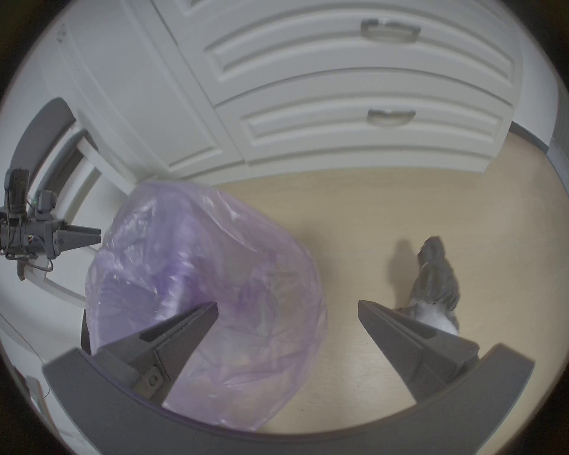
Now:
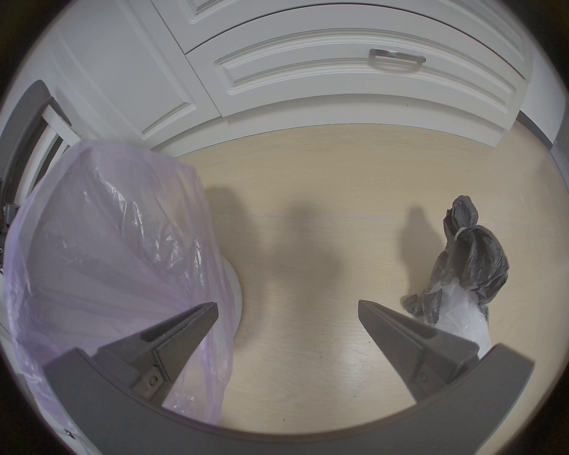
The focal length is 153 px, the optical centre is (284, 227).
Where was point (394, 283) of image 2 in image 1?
[383, 299]
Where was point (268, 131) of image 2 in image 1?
[284, 172]
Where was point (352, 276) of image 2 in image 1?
[352, 295]
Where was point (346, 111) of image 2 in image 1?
[349, 158]
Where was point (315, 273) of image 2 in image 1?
[325, 293]
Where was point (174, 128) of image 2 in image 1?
[200, 166]
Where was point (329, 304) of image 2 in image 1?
[335, 316]
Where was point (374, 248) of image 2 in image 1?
[368, 274]
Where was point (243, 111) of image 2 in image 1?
[263, 157]
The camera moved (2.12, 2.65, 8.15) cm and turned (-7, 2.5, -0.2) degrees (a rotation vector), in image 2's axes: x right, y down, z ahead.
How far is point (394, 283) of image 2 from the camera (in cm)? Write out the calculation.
Same point in image 1: (383, 299)
Lens distortion: too large to triangulate
Estimated depth ≈ 17.1 cm
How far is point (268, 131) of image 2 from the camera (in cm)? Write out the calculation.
Same point in image 1: (284, 172)
Lens distortion: too large to triangulate
Estimated depth ≈ 37.1 cm
